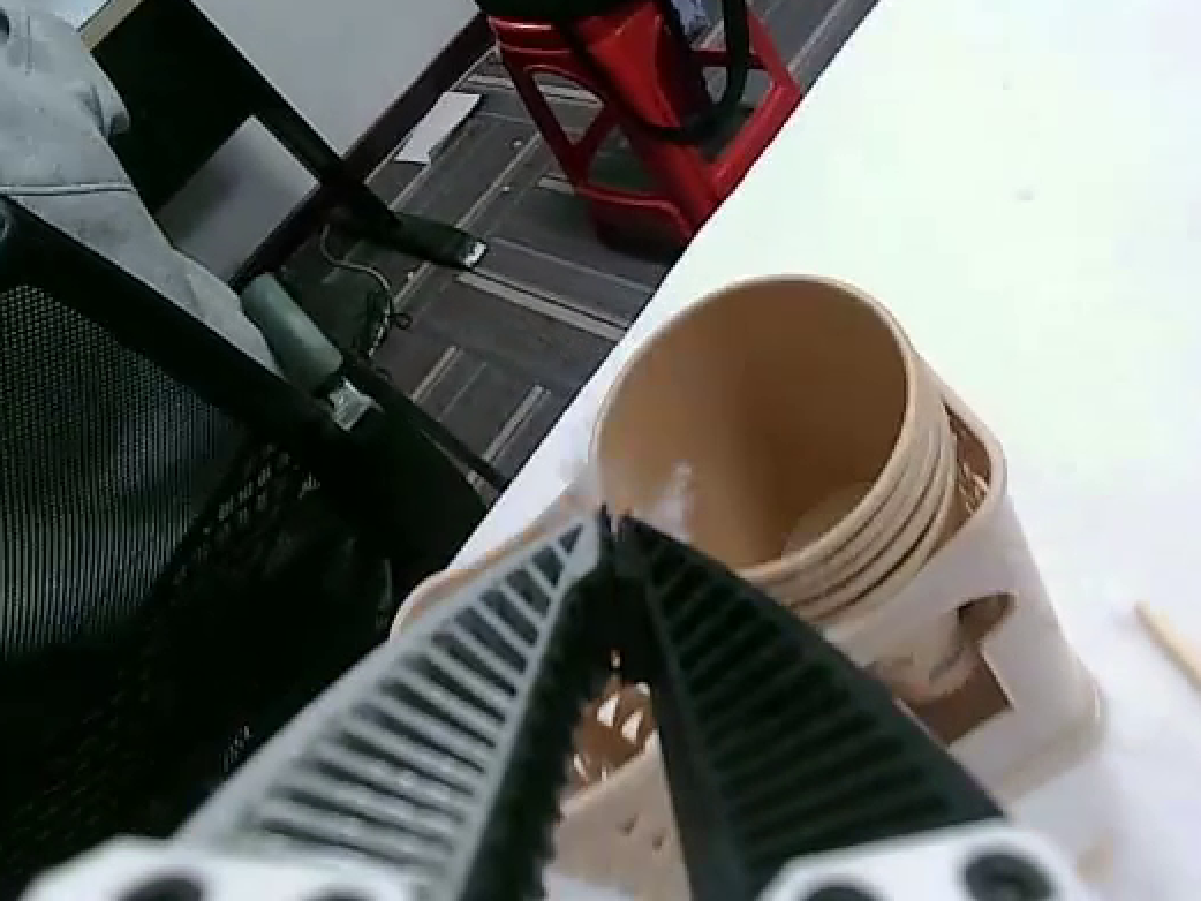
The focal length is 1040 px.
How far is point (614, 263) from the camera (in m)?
1.73
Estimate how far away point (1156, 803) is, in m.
0.31
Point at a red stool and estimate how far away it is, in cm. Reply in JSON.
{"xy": [632, 42], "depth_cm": 143.0}
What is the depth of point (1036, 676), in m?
0.28
